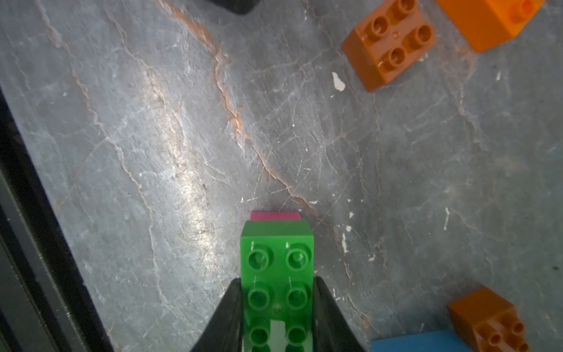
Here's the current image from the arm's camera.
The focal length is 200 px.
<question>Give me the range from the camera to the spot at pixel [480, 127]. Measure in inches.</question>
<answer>5.1 inches</answer>
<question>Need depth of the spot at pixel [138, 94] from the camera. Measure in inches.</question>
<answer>4.5 inches</answer>
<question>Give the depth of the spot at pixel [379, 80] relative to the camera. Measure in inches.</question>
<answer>4.2 inches</answer>
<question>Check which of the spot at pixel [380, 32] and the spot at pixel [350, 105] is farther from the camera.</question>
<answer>The spot at pixel [350, 105]</answer>
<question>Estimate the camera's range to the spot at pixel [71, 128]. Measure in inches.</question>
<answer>4.5 inches</answer>
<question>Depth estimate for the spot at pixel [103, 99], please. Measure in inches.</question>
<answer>4.5 inches</answer>
